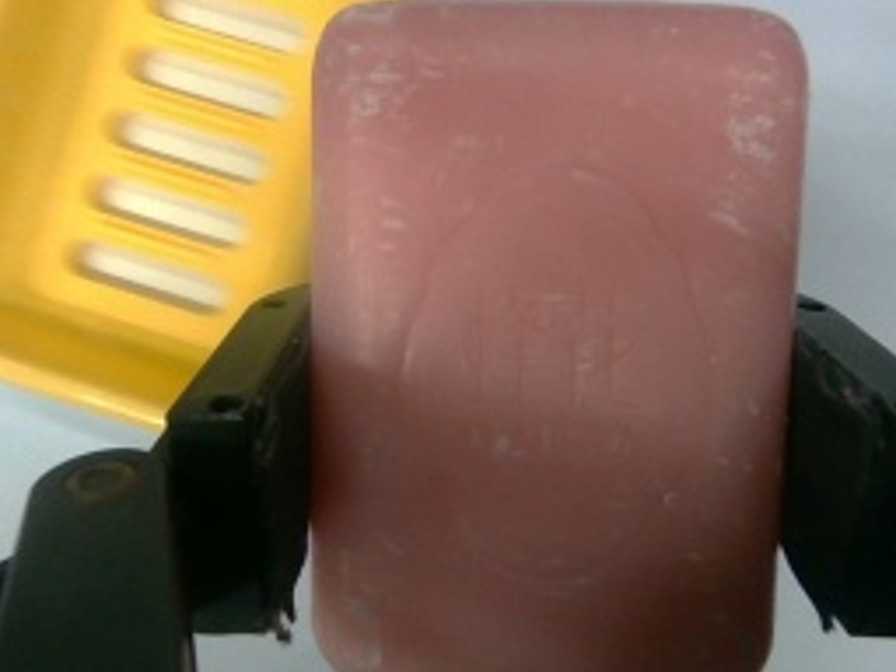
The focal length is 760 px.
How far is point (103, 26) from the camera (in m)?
0.192
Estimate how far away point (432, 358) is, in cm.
7.1
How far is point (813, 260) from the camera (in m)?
0.200
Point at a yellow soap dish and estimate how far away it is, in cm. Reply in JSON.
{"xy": [106, 229], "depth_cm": 19.5}
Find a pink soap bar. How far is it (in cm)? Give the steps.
Position in the image: (558, 141)
Edges: (311, 347), (787, 355)
Apparent size = √((787 - 311)² + (355 - 347)²) = 476 px
Actual size ≈ 4.6 cm
Distance from the camera = focal length × actual size / apparent size = 760 × 4.6 / 476 = 7.3 cm
